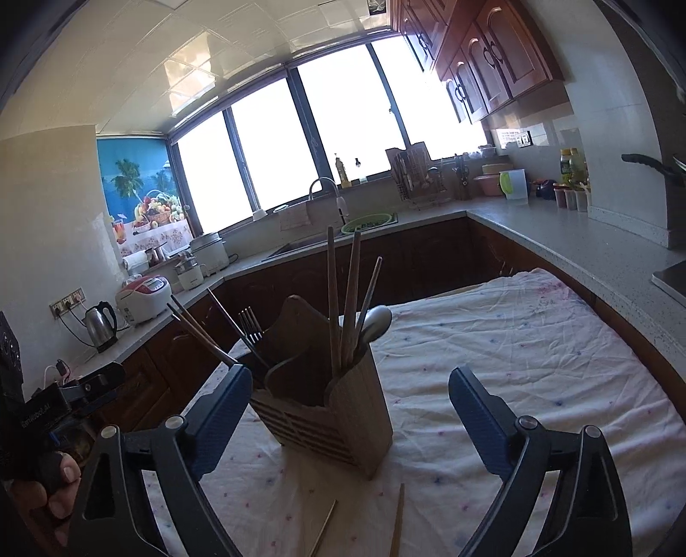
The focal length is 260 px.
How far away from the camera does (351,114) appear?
1667mm

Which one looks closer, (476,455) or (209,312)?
(476,455)

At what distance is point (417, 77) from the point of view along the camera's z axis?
57.17 inches

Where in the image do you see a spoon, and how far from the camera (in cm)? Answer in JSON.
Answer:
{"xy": [377, 321], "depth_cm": 21.7}

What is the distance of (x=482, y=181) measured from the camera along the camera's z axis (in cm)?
137.3

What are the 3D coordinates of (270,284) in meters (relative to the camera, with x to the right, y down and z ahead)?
(-0.447, -0.057, 1.475)

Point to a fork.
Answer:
(251, 321)

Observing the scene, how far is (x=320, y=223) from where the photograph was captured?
1822 mm

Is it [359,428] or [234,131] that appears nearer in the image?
[359,428]

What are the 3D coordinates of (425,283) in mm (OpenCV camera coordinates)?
(402, -54, 1336)

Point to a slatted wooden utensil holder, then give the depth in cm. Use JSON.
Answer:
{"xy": [330, 411], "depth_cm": 18.9}

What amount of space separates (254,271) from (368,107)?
1.460 metres

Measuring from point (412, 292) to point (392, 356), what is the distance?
0.990m

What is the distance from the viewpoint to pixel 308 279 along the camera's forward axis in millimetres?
1431

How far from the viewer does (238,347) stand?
62.7cm

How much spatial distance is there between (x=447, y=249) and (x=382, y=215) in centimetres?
48.8

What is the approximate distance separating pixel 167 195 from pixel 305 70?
1606 millimetres

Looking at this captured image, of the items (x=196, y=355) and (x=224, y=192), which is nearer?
(x=196, y=355)

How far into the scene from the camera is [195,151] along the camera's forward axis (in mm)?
1913

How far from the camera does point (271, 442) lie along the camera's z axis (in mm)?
312
